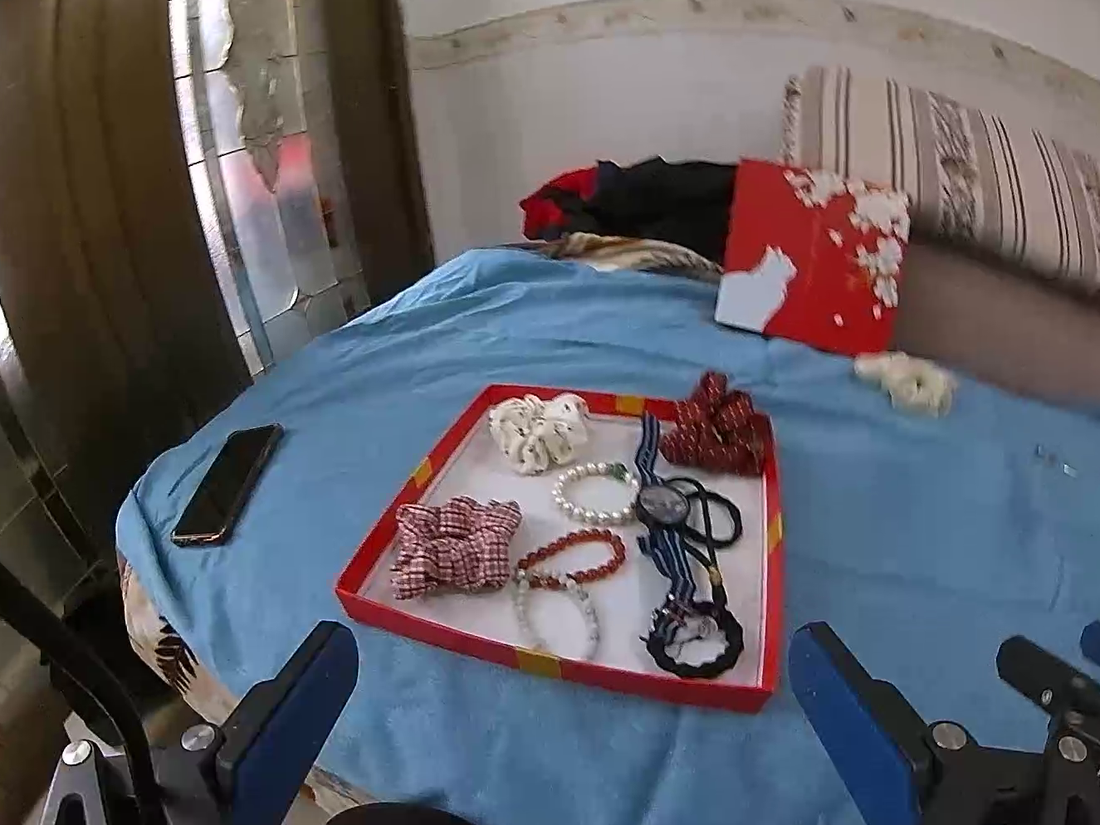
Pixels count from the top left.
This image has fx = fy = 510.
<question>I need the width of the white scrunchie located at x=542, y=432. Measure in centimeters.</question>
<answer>7.5 cm</answer>
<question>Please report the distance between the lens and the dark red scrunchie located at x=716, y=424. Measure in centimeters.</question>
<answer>39.7 cm</answer>
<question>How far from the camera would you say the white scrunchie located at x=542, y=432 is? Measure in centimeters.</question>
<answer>39.3 cm</answer>
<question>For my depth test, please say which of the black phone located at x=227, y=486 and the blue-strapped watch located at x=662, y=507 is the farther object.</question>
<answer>the black phone</answer>
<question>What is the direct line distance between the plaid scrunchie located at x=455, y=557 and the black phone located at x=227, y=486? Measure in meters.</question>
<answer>0.290 m</answer>
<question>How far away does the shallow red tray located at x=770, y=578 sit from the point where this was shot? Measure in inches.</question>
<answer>12.0 in</answer>
